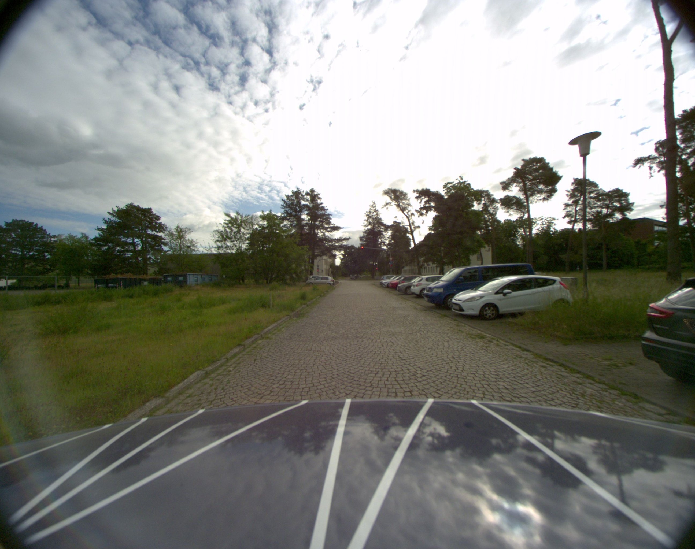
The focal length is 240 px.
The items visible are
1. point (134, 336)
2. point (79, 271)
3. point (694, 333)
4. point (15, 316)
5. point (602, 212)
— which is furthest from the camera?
point (79, 271)

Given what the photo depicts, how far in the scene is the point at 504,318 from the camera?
884 centimetres

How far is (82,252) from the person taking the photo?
54.9 metres

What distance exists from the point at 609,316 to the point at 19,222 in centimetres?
10086

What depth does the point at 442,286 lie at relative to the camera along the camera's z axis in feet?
35.2

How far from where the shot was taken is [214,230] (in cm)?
3211

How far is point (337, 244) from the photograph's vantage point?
53475 mm

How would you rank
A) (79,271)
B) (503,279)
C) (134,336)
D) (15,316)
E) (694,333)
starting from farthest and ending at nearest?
(79,271), (15,316), (503,279), (134,336), (694,333)

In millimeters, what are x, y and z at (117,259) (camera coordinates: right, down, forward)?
(-45524, -3469, 48103)

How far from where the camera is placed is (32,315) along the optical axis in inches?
428

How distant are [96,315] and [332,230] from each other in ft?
158

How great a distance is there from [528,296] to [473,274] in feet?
12.2

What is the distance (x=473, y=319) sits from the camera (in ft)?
29.2

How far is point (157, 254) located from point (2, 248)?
106ft

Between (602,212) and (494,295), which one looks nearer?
(494,295)

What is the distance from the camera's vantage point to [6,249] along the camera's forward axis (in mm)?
52854

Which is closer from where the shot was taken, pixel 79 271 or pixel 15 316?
pixel 15 316

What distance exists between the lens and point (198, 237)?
58954mm

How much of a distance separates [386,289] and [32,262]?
87.3 m

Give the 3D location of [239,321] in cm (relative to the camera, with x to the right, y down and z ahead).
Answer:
(-381, 154, 846)

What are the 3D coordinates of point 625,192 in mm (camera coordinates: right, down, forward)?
(52586, -15980, 46310)

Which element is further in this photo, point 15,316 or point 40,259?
point 40,259

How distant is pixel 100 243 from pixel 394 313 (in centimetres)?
6702
